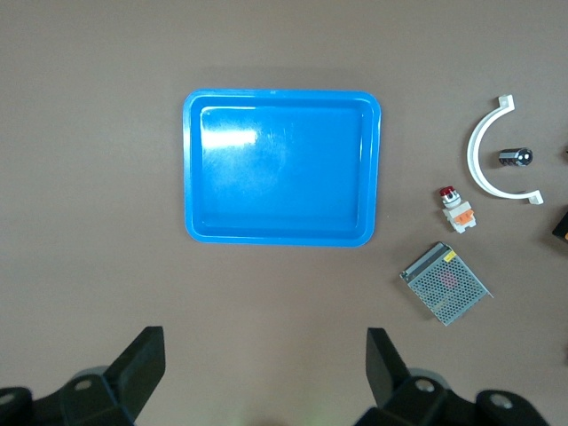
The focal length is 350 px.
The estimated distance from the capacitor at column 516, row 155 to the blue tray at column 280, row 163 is 39.0 cm.
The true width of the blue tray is 33.1 cm.
